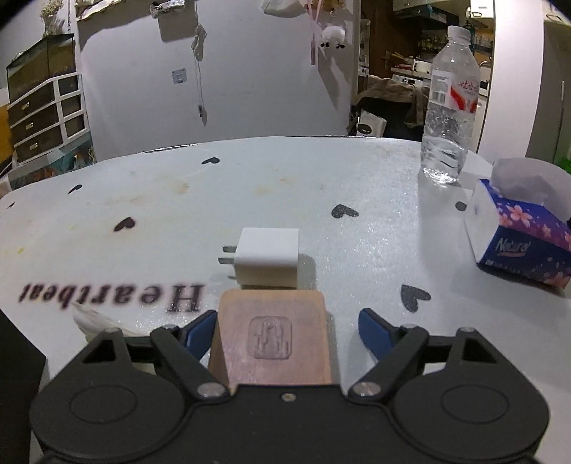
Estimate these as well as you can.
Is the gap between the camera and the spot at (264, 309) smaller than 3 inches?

no

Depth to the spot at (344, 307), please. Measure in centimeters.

about 16.6 centimeters

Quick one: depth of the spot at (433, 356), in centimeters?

about 7.9 centimeters

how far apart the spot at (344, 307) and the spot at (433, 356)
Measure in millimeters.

about 88 millimeters

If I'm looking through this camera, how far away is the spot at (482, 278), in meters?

about 0.179 meters

